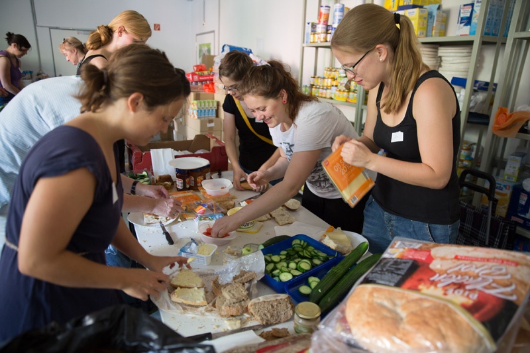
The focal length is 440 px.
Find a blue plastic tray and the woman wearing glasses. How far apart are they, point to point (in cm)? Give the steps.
Blue plastic tray: at (288, 245), depth ≈ 153.8 cm
Woman wearing glasses: at (401, 129), depth ≈ 147.8 cm
Offset across the image ≈ 55.2 cm
Depth offset = 153.8 - 147.8 = 6.0 cm
Straight-line distance = √(offset across the image² + depth offset²) = √(55.2² + 6.0²) = 55.5 cm
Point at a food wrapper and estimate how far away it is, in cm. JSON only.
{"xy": [209, 277], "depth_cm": 135.3}
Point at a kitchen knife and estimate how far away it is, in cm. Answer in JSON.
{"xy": [224, 333], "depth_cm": 114.0}
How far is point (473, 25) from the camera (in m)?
2.227
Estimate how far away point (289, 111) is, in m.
1.856
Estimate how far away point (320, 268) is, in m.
1.371
